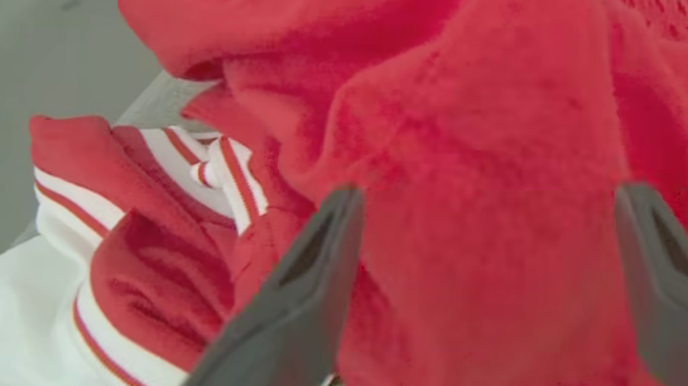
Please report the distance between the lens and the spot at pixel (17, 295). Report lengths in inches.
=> 8.5 in
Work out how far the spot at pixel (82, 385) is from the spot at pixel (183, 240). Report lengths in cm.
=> 5.3 cm
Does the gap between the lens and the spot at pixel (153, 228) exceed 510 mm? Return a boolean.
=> False
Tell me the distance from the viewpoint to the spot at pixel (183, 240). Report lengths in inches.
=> 7.9 in
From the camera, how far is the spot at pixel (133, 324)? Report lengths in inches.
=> 7.5 in
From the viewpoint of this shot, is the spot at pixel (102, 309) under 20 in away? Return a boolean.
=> True
